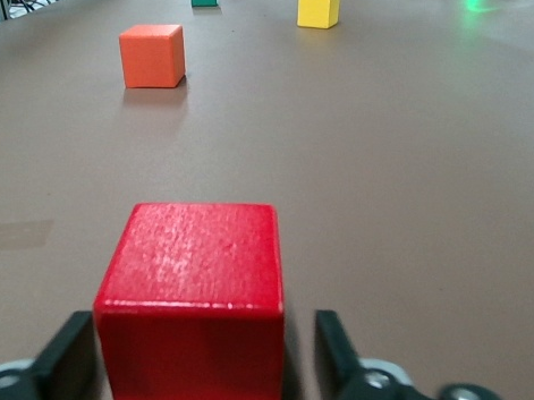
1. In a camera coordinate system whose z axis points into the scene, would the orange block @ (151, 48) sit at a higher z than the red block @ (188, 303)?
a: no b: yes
b
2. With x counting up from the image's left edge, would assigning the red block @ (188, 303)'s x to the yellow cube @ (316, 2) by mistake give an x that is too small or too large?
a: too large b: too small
b
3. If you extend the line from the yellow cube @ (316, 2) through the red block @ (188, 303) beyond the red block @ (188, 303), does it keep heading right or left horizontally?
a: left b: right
a
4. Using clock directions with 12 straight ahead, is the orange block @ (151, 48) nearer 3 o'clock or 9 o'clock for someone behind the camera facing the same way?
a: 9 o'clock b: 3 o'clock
a
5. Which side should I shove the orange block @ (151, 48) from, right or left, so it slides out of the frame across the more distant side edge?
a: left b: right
a
